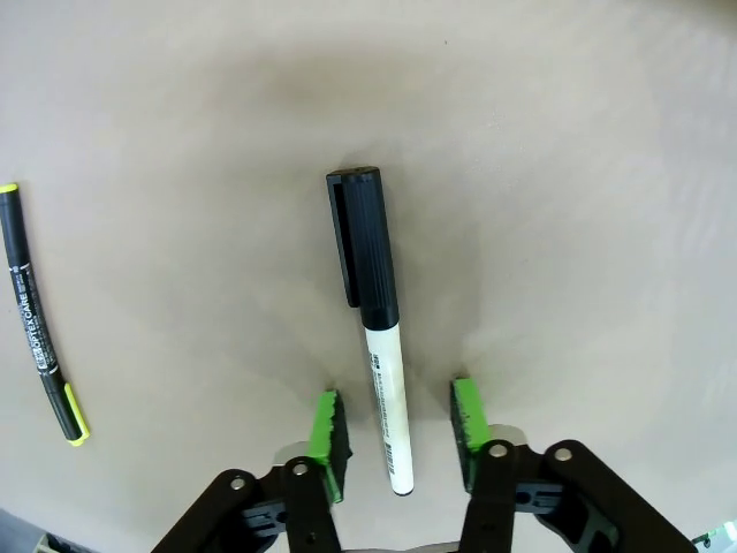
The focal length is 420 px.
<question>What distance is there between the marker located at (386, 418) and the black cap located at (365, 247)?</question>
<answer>6.8 cm</answer>
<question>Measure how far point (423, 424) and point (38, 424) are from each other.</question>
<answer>21.5 cm</answer>
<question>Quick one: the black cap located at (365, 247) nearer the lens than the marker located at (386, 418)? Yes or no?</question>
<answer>yes</answer>
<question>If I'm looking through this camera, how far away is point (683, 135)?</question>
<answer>11.3 cm</answer>
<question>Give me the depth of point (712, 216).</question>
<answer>12.4 cm</answer>
